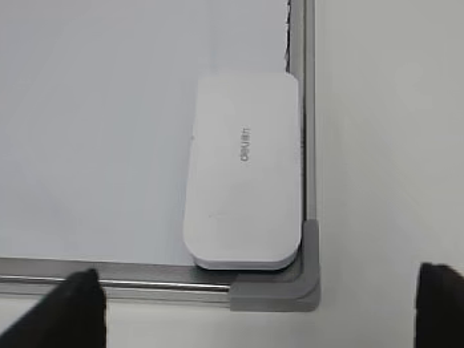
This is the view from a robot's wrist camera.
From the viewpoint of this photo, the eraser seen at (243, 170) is 346 millimeters away.
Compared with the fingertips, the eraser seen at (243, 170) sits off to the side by 4 millimeters left.
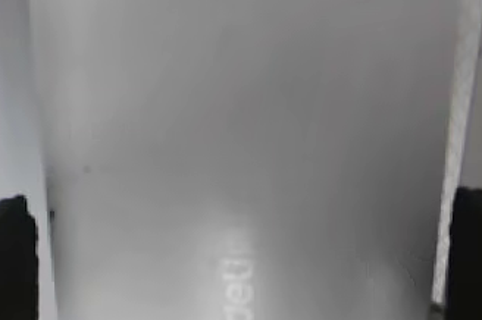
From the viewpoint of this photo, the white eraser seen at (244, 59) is 107 millimeters away.
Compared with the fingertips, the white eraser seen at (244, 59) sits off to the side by 1 millimeter right.
